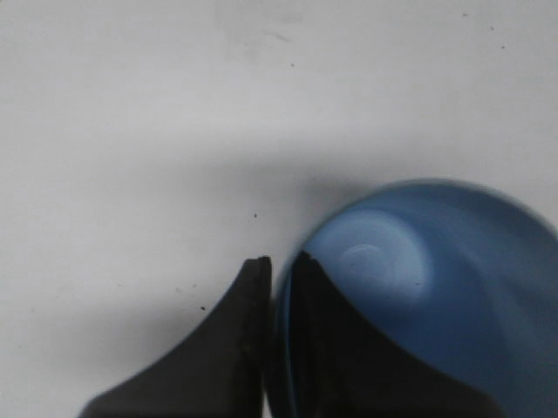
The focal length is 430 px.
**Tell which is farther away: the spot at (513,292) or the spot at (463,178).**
The spot at (463,178) lies farther out.

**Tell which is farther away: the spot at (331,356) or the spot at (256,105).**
The spot at (256,105) lies farther out.

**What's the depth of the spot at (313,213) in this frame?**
0.174 meters.

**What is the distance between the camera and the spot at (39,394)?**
0.168 meters.

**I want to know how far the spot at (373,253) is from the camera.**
The depth is 0.174 meters.

